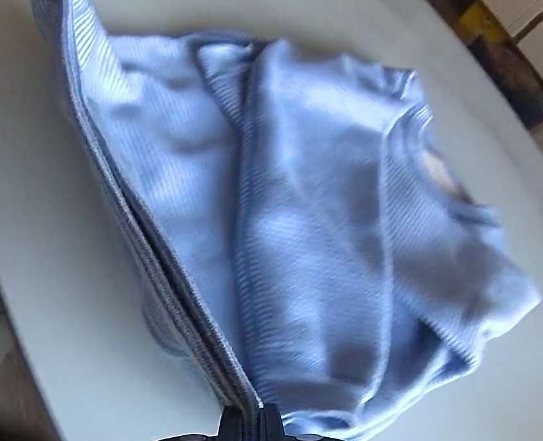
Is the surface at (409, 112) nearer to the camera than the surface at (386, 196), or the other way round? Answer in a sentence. It's the surface at (386, 196).
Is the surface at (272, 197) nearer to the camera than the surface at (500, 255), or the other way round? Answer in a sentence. It's the surface at (272, 197).
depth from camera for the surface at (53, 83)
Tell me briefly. About 28.9 centimetres.
